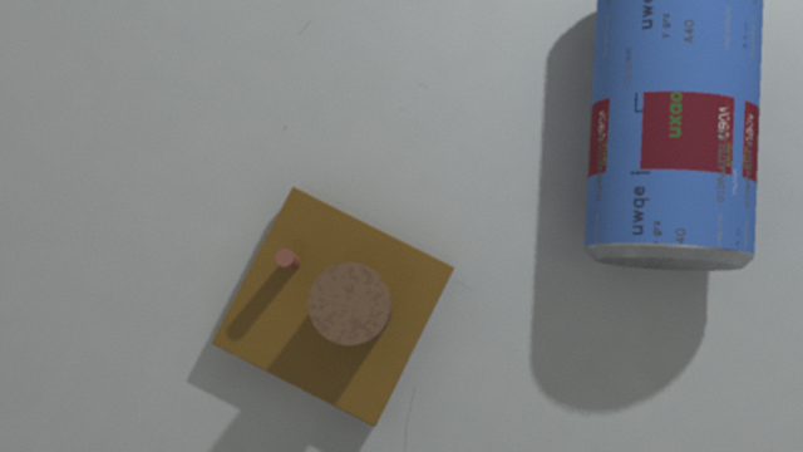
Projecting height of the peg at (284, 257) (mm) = 30
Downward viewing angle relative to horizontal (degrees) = 84
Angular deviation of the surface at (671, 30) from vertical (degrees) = 73
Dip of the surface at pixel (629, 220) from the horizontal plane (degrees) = 40
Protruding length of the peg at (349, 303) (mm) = 68
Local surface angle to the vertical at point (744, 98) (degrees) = 51
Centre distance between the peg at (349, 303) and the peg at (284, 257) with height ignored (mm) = 33
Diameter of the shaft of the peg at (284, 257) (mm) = 7
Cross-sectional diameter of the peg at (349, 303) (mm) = 29
